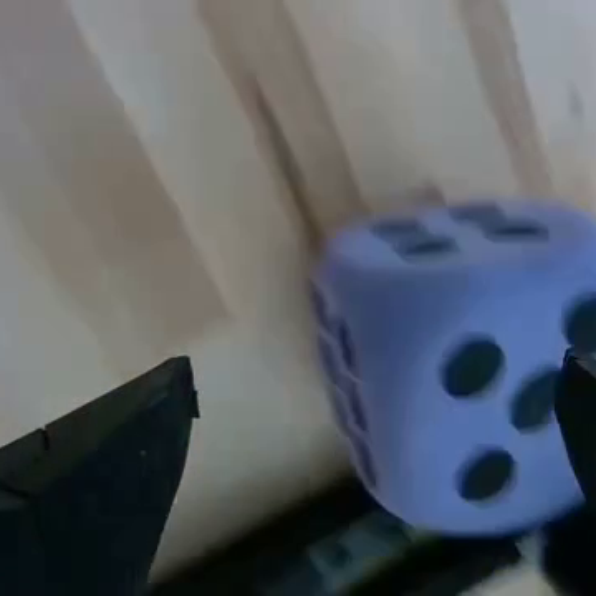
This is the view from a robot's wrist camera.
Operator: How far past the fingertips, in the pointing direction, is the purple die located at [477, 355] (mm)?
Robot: 27 millimetres
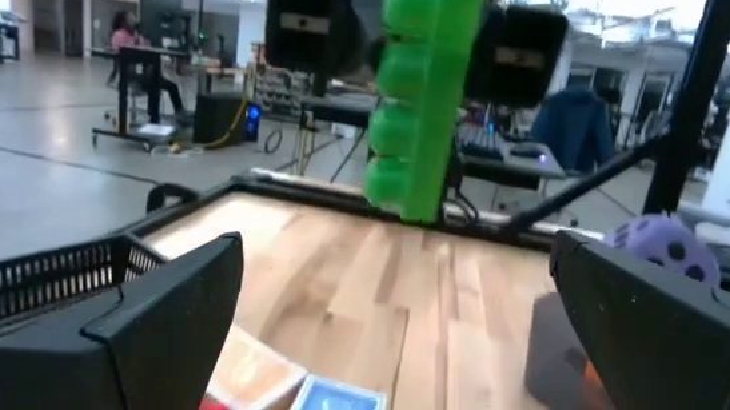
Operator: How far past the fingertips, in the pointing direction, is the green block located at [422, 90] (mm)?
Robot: 74 millimetres
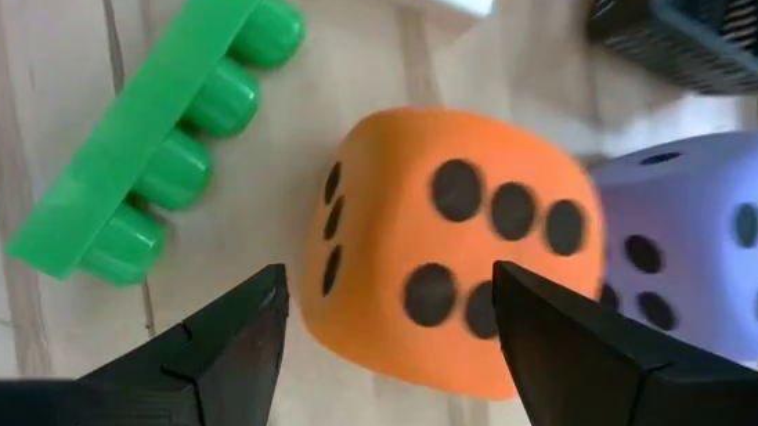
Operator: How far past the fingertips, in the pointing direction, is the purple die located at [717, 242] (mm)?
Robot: 42 millimetres
